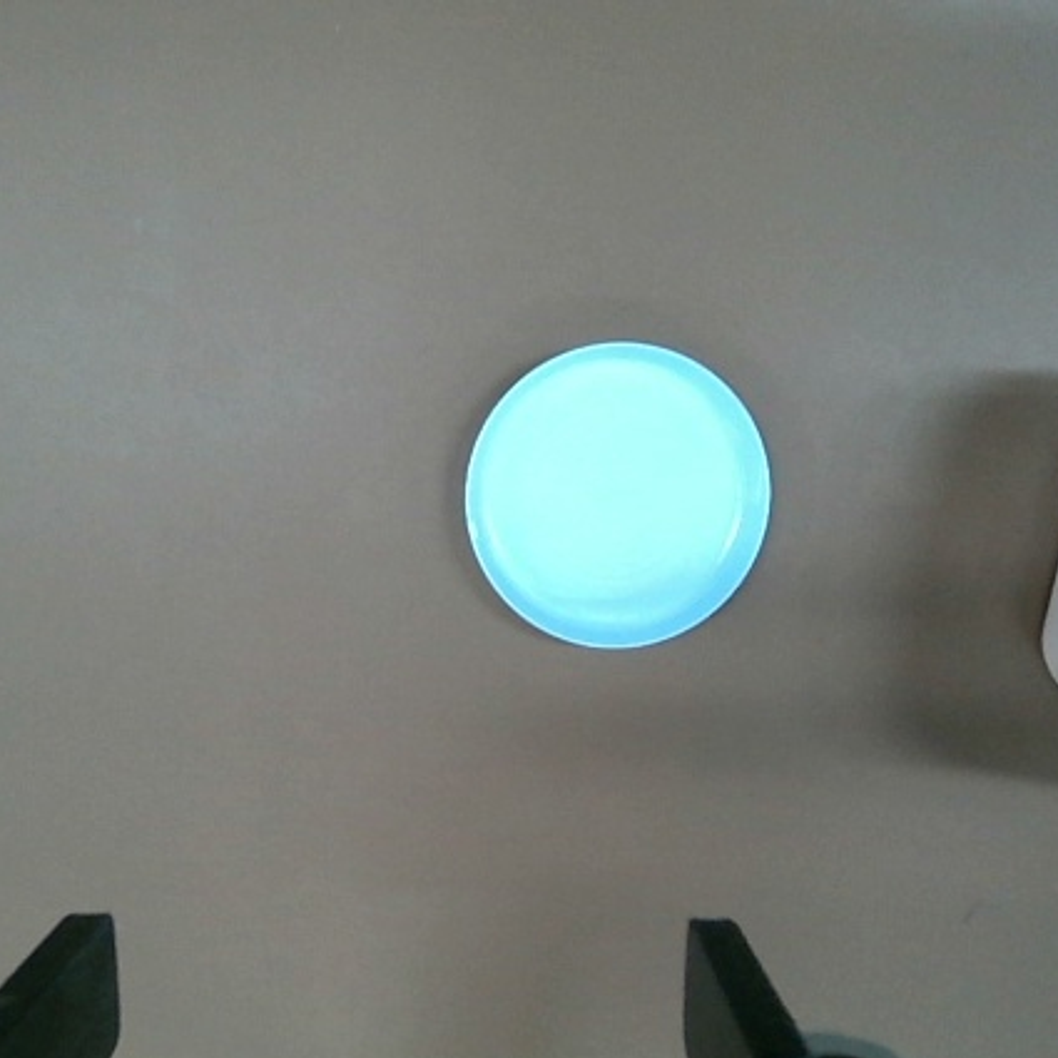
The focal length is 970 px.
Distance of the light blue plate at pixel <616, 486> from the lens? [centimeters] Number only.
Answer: 60.3
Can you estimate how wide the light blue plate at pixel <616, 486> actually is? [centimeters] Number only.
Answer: 18.6
